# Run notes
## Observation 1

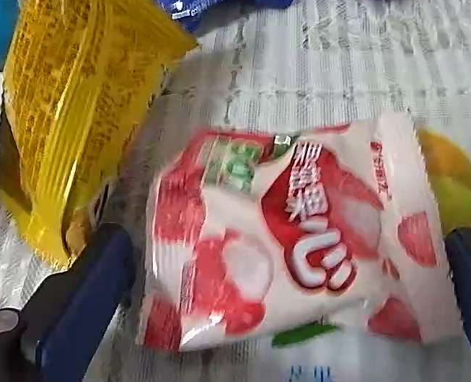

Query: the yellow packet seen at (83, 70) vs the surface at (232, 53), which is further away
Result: surface at (232, 53)
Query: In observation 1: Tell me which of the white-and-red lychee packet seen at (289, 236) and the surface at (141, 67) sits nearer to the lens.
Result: white-and-red lychee packet seen at (289, 236)
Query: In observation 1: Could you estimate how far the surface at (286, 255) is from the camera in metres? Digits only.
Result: 0.102
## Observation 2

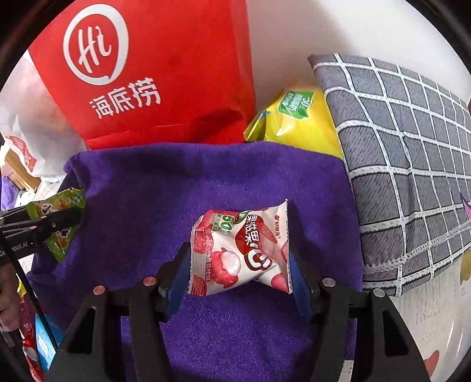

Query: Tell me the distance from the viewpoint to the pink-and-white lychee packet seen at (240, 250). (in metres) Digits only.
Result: 0.105
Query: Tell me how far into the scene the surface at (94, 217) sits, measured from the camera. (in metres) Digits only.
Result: 0.163
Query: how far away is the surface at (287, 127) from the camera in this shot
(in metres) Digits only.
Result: 0.142
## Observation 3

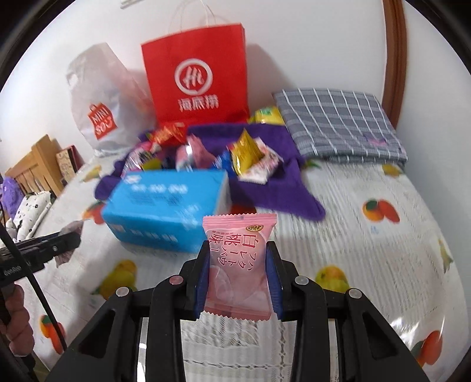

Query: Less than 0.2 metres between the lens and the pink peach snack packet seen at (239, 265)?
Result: Yes.
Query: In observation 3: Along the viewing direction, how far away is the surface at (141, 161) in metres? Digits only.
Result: 0.260
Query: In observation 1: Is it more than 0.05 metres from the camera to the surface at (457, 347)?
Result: Yes.
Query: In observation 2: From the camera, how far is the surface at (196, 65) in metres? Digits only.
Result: 0.097
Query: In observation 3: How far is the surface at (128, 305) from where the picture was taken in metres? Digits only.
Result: 0.056
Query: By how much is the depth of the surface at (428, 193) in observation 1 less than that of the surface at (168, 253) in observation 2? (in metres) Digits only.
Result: 0.029
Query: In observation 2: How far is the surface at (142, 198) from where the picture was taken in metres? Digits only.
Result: 0.167
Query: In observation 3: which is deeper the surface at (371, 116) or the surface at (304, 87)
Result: surface at (304, 87)
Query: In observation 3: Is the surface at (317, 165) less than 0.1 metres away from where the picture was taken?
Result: No.
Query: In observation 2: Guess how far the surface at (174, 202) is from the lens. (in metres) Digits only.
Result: 0.160
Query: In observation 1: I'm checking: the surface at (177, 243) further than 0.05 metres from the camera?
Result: Yes.
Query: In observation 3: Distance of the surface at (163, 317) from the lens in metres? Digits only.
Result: 0.053
